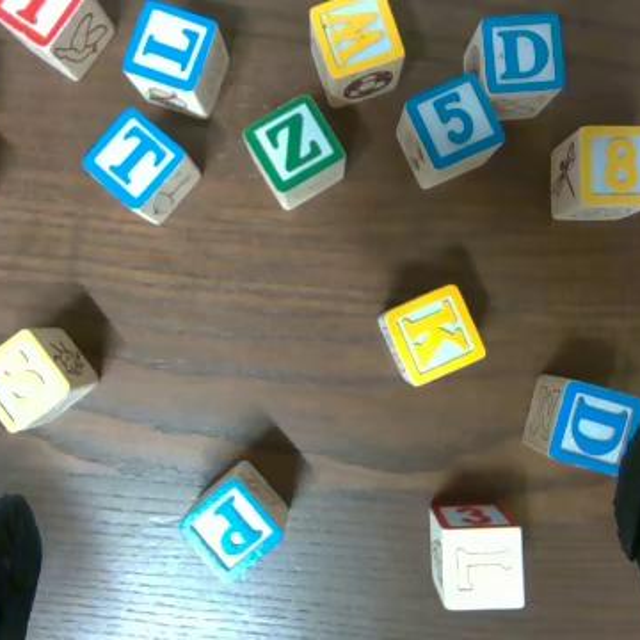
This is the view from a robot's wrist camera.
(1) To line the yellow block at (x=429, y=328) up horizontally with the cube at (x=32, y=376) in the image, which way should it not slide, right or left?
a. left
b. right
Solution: b
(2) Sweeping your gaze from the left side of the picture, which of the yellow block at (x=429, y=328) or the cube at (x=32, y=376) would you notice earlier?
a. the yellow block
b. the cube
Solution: b
